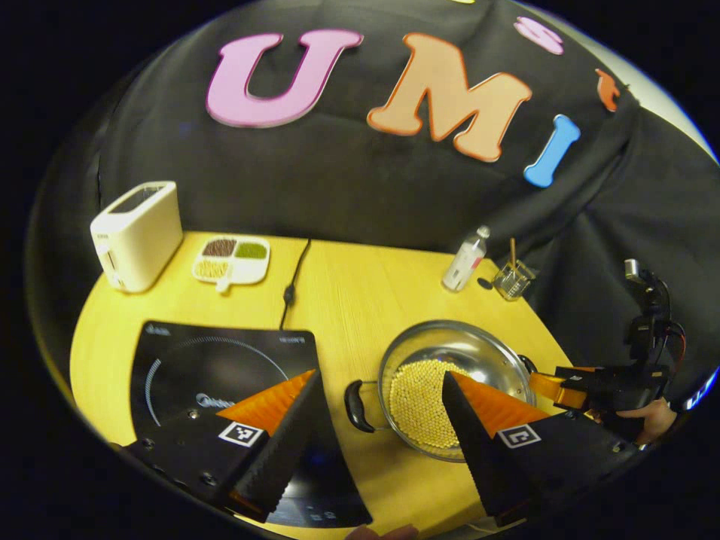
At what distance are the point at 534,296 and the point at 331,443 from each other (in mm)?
968

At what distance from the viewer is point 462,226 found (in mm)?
642

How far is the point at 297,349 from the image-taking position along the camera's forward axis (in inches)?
11.87

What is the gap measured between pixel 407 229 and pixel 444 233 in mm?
120

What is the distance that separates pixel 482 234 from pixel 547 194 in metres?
0.38

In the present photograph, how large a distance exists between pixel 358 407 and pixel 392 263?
17.04 inches

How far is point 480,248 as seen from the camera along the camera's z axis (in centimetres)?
48.7

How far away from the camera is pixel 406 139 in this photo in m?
0.43

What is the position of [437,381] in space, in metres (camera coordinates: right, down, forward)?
(0.114, 0.193, 0.315)

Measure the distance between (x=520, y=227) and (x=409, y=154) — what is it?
48.3cm

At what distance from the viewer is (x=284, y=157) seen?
0.43m

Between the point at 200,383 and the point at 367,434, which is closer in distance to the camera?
the point at 200,383

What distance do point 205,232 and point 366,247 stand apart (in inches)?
17.37

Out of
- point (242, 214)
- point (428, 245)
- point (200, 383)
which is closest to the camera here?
point (200, 383)

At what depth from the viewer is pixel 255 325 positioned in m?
0.37

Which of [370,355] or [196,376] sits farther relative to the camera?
[370,355]

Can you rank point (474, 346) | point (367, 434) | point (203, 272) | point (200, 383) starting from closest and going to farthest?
point (200, 383) → point (367, 434) → point (474, 346) → point (203, 272)

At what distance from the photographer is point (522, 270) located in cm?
59.5

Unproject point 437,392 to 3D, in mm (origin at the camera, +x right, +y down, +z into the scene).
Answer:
(110, 205, 296)

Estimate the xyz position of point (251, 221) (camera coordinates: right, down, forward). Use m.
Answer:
(-0.264, -0.133, 0.531)

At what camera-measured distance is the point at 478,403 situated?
9.3 cm

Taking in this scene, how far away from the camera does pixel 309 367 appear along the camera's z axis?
11.11 inches

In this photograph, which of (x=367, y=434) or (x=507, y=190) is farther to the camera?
(x=507, y=190)
